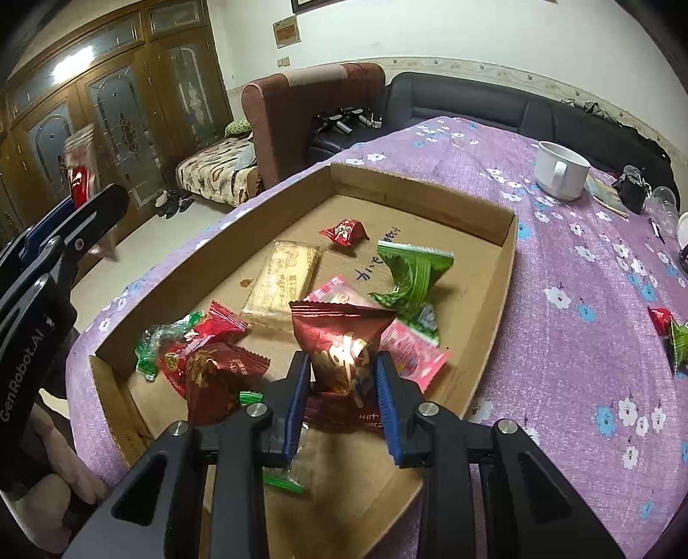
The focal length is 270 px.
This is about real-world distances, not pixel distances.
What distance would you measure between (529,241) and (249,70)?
3114mm

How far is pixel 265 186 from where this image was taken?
1.385 m

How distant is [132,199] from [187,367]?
3015mm

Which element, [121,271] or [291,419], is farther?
[121,271]

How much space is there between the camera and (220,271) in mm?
214

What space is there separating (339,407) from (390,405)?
0.033m

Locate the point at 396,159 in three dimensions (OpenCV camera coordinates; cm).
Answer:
(7.5, -17.3, 34.8)

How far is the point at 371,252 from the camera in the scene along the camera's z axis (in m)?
0.217

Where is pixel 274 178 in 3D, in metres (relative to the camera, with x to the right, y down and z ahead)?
(-0.367, -0.536, 1.302)

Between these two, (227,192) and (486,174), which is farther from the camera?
(227,192)

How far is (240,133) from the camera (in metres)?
2.161

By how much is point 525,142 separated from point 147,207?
10.202 feet

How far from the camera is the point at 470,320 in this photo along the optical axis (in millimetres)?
164

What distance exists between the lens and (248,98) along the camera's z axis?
1.006 meters

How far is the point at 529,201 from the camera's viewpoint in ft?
0.831

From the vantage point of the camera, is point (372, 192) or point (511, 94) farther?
point (511, 94)

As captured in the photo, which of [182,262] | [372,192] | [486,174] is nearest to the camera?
[182,262]

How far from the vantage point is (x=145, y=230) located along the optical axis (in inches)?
80.88

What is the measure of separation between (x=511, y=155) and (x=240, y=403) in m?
0.525

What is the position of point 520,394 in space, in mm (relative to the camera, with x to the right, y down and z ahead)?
(107, 68, 123)

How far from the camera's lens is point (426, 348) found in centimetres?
13.2

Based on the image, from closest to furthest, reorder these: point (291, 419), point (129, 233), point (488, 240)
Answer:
point (291, 419) < point (488, 240) < point (129, 233)

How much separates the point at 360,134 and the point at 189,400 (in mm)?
1397
